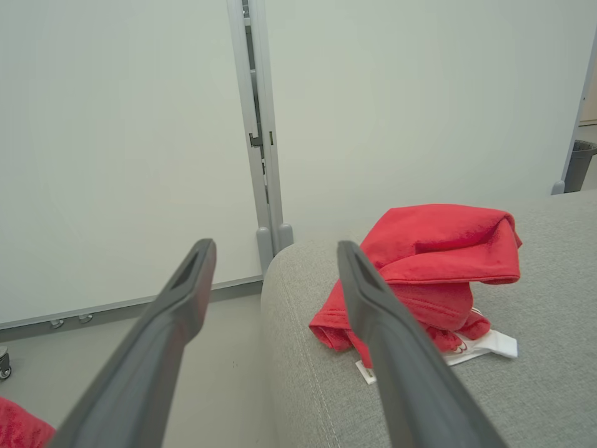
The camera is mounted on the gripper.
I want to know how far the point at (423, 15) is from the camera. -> ~0.777 meters
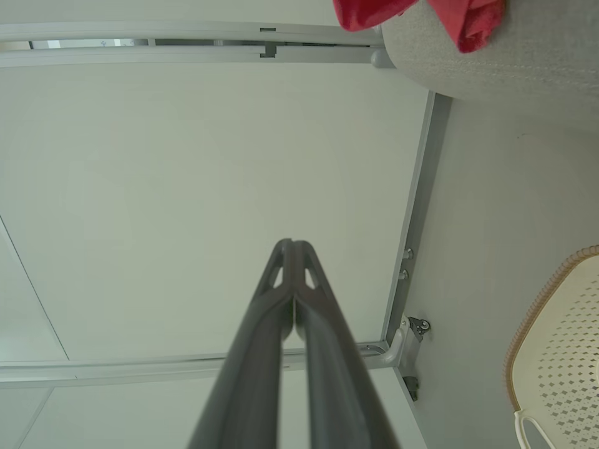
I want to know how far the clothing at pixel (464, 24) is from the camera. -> ~0.206 meters
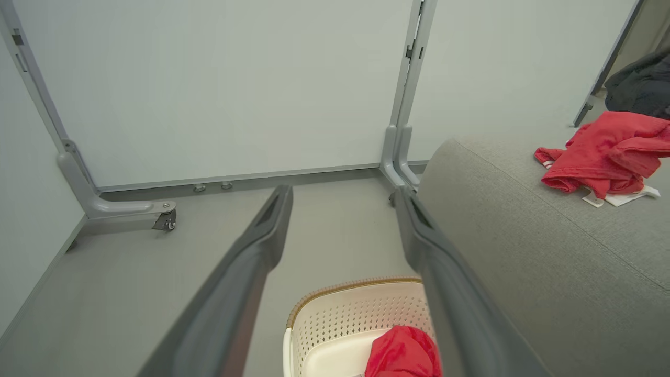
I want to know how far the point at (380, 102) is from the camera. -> ~0.879 meters
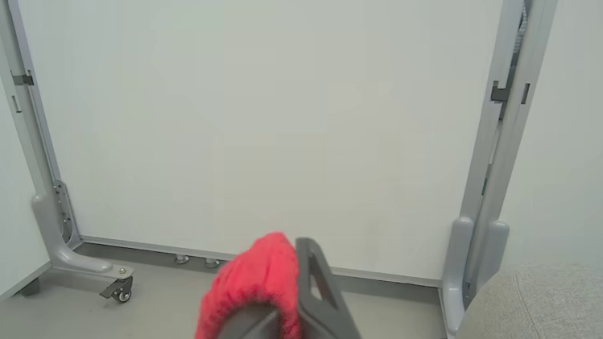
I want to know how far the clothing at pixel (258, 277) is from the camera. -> ~0.088 meters
